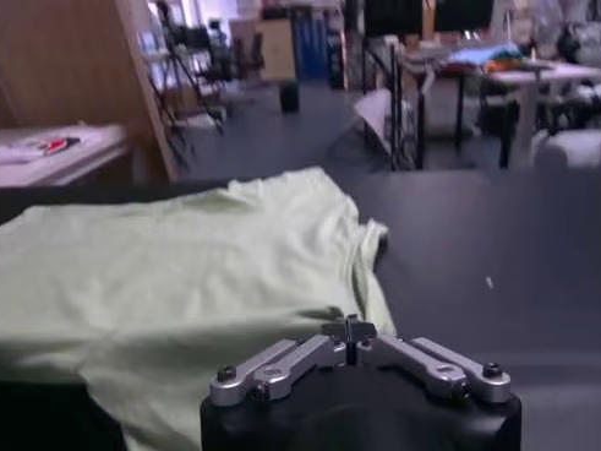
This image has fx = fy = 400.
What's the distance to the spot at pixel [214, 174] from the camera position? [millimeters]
3285 mm.
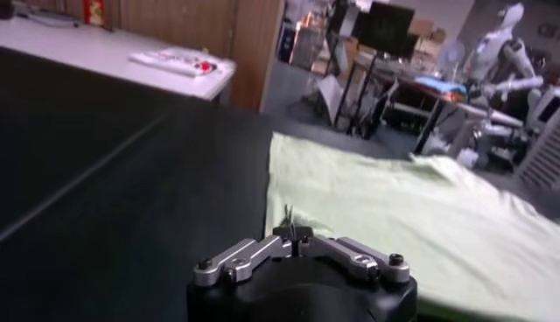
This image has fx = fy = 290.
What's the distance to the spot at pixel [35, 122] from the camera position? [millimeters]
413 mm.
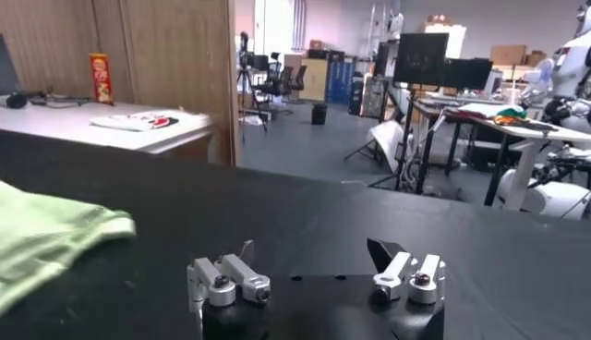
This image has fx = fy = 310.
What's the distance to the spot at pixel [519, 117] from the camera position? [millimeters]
1503 mm.
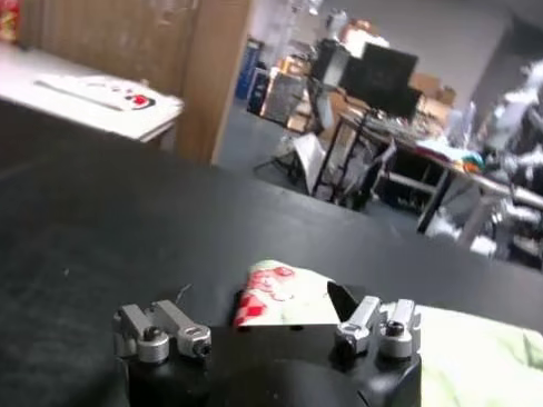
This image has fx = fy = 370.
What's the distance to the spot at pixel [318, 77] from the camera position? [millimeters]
2984 mm.
